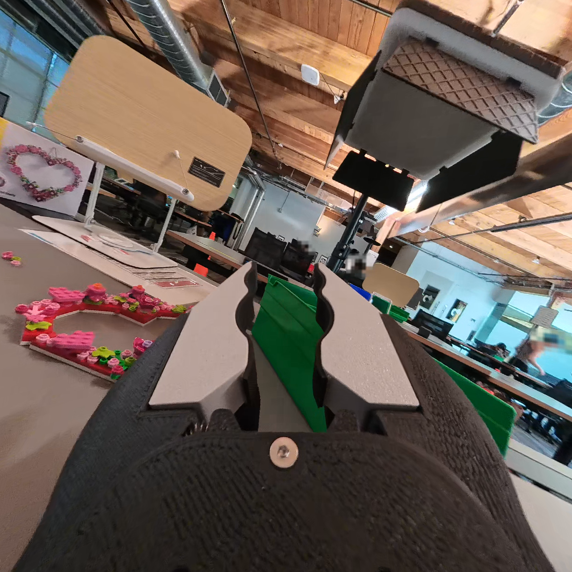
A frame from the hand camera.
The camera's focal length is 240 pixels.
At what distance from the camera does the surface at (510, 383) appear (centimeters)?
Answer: 167.5 centimeters
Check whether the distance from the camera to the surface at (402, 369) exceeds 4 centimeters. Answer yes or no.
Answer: yes
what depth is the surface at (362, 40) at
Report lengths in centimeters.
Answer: 277.7 centimeters
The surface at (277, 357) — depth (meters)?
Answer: 0.320 meters
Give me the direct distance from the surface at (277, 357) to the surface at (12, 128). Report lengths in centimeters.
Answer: 63.6 centimeters
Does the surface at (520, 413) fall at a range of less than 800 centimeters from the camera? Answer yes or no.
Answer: yes
